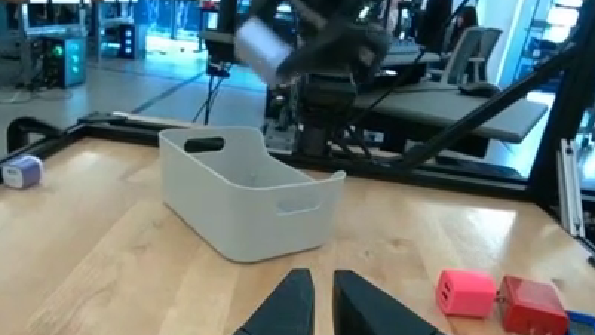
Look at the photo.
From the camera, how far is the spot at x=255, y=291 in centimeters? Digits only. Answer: 42.1
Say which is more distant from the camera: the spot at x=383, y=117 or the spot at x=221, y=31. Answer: spot at x=221, y=31
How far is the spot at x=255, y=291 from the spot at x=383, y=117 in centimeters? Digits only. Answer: 68.9
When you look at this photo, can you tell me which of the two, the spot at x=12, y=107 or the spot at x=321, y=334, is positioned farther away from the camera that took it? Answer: spot at x=12, y=107
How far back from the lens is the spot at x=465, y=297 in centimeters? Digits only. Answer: 41.9
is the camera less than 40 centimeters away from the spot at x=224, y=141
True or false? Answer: False.
